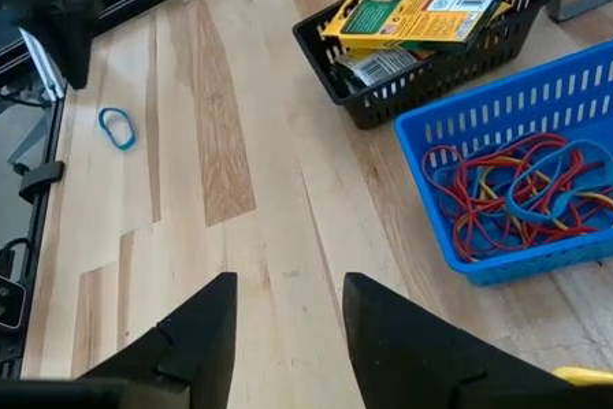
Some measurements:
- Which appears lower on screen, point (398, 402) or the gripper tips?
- point (398, 402)
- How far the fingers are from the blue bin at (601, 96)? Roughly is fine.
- roughly 28 cm
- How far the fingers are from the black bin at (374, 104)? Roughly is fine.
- roughly 25 cm
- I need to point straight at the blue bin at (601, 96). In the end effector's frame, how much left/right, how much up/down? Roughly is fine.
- right: 21 cm, up: 3 cm
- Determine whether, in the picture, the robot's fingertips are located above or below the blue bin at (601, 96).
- below
